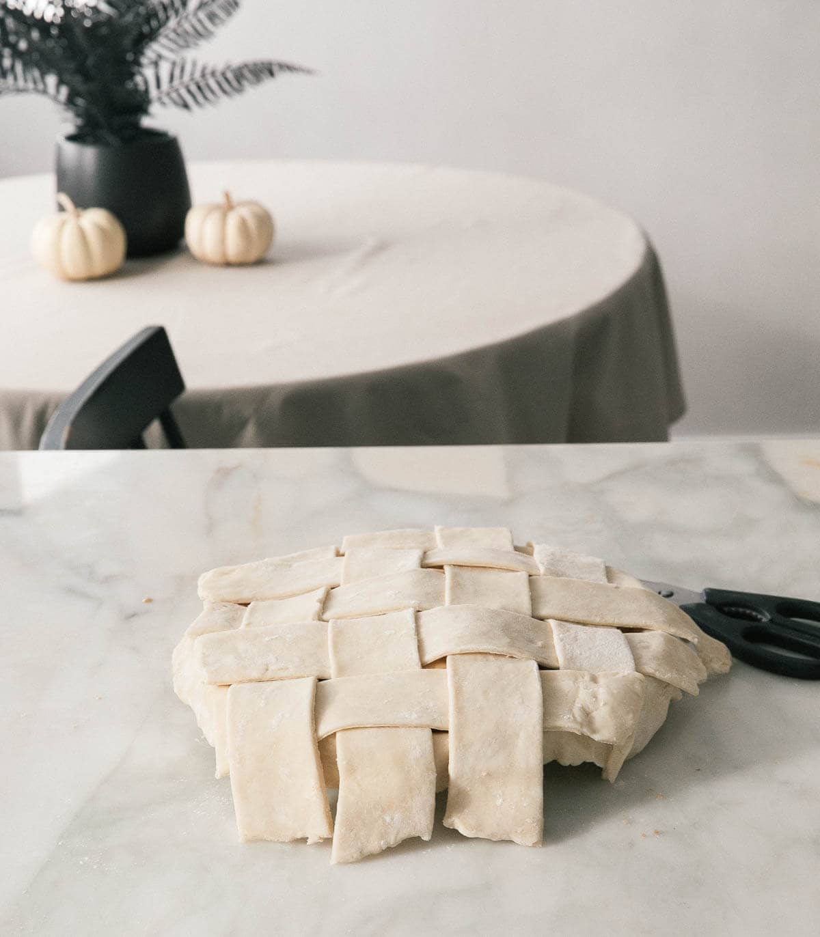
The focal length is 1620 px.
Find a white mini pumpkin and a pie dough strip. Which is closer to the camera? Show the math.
White mini pumpkin: at (78, 242), depth ~ 189.6 cm
Pie dough strip: at (378, 752), depth ~ 92.0 cm
Comparison: 92.0 < 189.6
Answer: pie dough strip
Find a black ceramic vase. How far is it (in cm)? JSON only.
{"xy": [130, 186], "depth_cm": 198.9}
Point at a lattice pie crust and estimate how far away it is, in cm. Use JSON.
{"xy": [424, 681], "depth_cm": 94.2}
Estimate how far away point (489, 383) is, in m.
1.69
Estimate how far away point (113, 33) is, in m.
1.88
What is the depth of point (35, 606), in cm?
105.5
